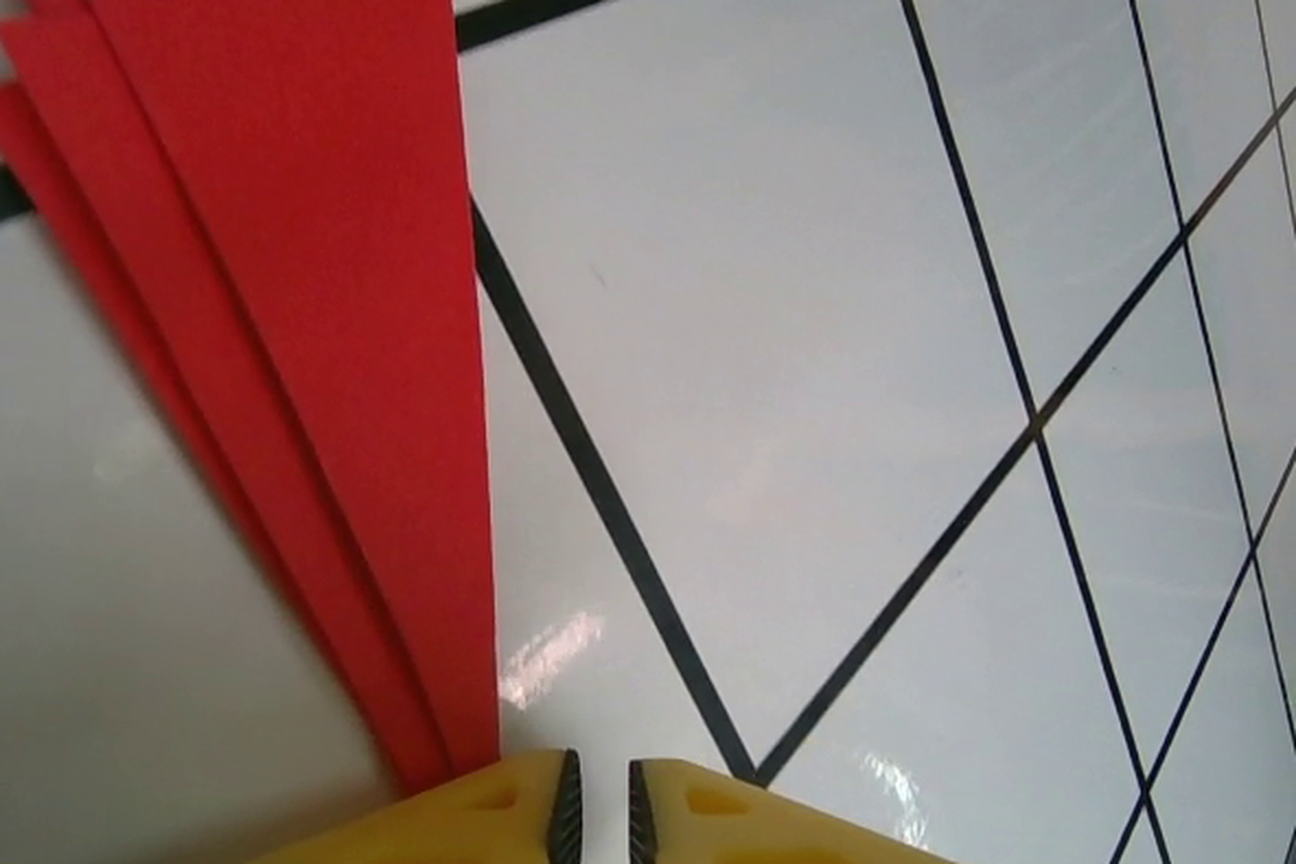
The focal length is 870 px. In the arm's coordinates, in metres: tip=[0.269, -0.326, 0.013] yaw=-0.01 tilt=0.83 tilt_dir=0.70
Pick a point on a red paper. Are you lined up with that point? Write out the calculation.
Red paper: at (296, 77)
Going straight down, the gripper lands at: (566, 782)
Error right in the picture ~ -0.034 m
Error up in the picture ~ 0.071 m
Picture right, in the arm's axes = (cos(yaw), sin(yaw)) = (cos(-0.01), sin(-0.01)) = (1.000, -0.010)
Picture up, in the arm's axes = (-sin(yaw), cos(yaw)) = (0.010, 1.000)
Move = error right * picture right + error up * picture up = -0.034 * (1.000, -0.010) + 0.071 * (0.010, 1.000) = (-0.033, 0.071) m
Goal = tip + move = (0.269, -0.326) + (-0.033, 0.071) = (0.236, -0.255) m
Distance to move = sqrt((-0.033)**2 + 0.071**2) = 0.078 m
Lined up (within 0.02 m)? 0.078 >= 0.02, so no
